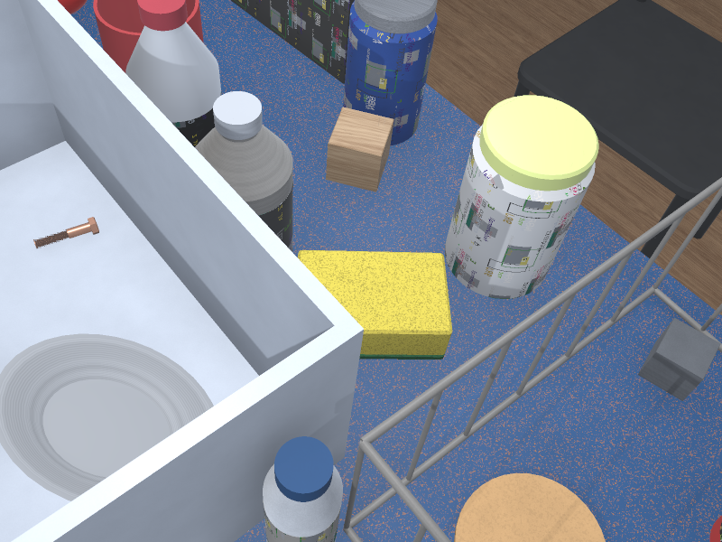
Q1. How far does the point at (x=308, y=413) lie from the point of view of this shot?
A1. 41.3 centimetres

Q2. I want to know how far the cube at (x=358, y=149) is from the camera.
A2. 62.5 centimetres

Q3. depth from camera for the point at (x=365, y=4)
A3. 58.5 centimetres

